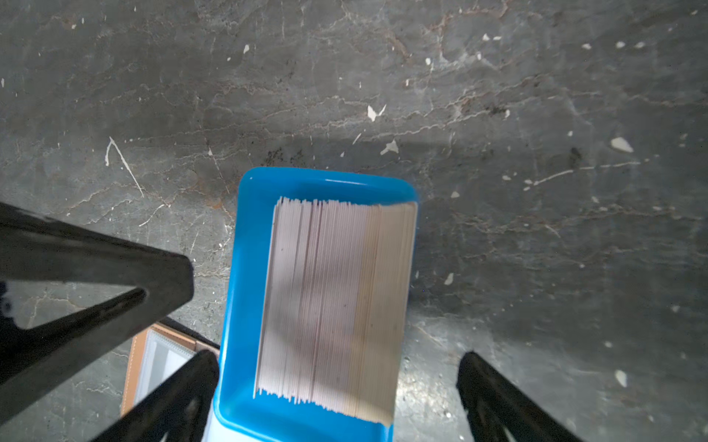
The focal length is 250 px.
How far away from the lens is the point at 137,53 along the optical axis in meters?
0.223

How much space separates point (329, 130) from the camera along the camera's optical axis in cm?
16.7

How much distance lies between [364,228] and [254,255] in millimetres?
67

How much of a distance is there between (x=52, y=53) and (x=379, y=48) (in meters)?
0.351

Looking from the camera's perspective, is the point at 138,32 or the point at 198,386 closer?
the point at 198,386

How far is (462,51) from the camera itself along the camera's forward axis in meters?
0.145

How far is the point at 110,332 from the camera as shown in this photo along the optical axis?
83 millimetres

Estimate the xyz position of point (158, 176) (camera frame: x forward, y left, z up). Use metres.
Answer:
(0.210, 0.155, 0.035)

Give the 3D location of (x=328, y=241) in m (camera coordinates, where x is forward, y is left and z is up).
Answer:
(0.110, 0.006, -0.008)

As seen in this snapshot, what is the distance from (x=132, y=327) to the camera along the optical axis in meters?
0.088

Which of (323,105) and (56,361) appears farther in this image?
(323,105)

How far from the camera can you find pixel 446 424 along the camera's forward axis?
5.54 inches

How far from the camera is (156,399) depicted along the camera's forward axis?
69 millimetres

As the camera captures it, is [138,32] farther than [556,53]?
Yes

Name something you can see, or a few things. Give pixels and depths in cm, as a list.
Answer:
- tray (246, 268): 13.5 cm

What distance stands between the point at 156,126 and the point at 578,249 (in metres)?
0.306

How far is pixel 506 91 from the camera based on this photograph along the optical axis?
138 mm
